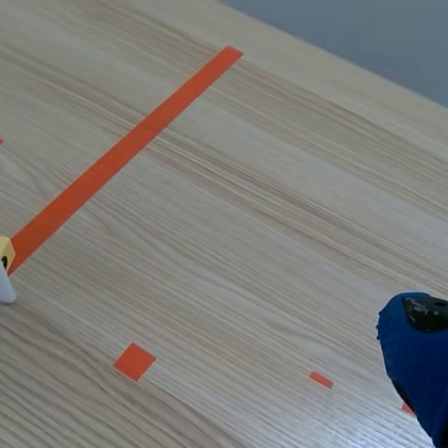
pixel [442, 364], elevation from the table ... 213mm
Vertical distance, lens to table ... 291mm
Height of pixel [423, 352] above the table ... 209mm
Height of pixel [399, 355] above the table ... 201mm
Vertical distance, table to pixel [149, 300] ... 0mm
